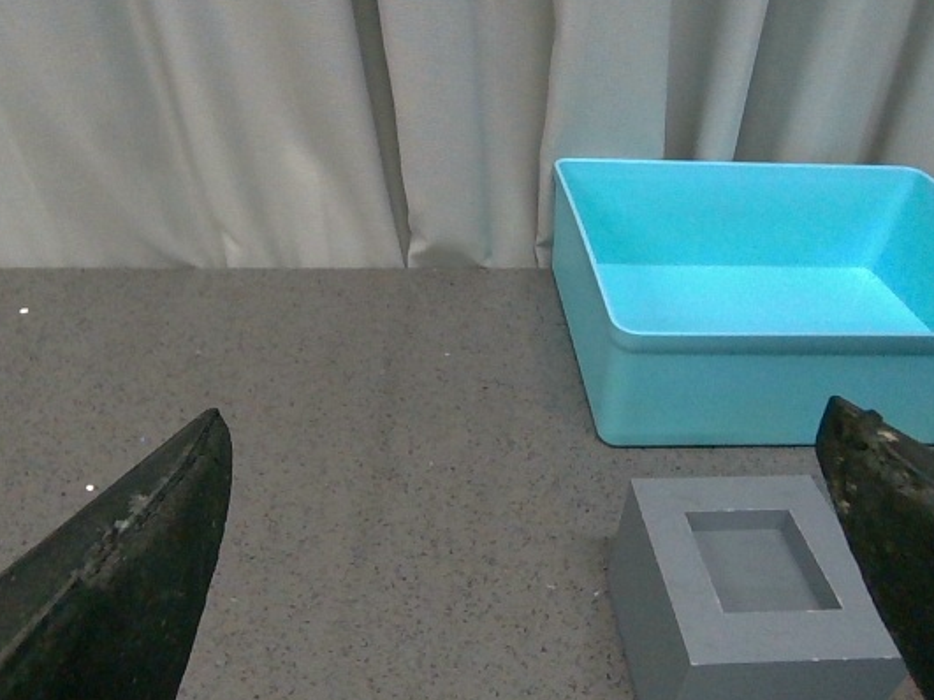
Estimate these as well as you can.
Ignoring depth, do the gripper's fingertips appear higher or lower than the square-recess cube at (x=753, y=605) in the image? In the image, the gripper's fingertips appear higher than the square-recess cube at (x=753, y=605).
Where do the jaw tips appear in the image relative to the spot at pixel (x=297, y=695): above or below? In the image, the jaw tips are above the spot at pixel (x=297, y=695).
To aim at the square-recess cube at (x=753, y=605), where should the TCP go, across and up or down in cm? Adjust 12.1 centimeters to the right and 19.8 centimeters down.
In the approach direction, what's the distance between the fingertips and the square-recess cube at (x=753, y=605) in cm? About 11.5 centimeters.
